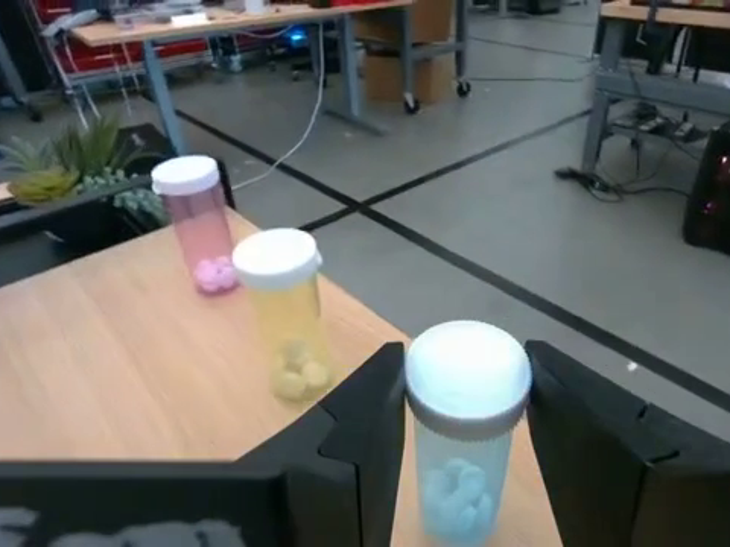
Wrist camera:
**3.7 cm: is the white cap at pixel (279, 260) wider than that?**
nope

